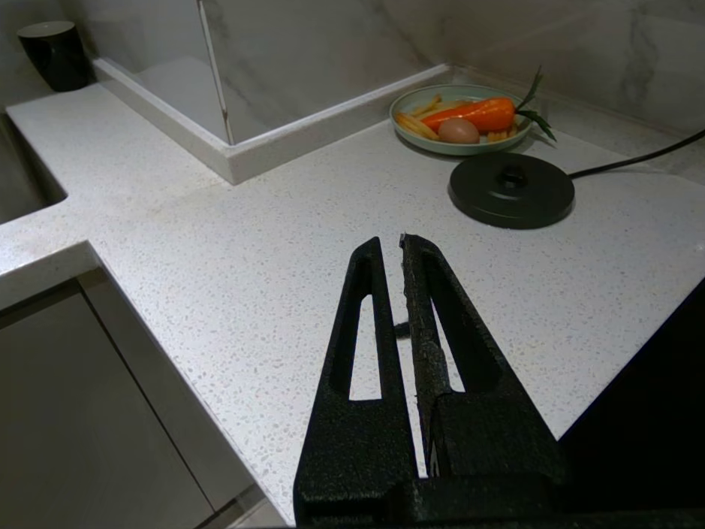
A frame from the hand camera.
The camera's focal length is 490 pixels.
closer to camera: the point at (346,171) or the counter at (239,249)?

I'd say the counter at (239,249).

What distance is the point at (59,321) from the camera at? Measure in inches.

Maybe 23 inches.

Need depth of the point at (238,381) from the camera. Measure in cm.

About 40 centimeters from the camera.

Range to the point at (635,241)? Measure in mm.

Looks like 502 millimeters.

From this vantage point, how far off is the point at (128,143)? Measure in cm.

Somewhere near 71 centimeters.

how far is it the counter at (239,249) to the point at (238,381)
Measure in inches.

Close to 7 inches.

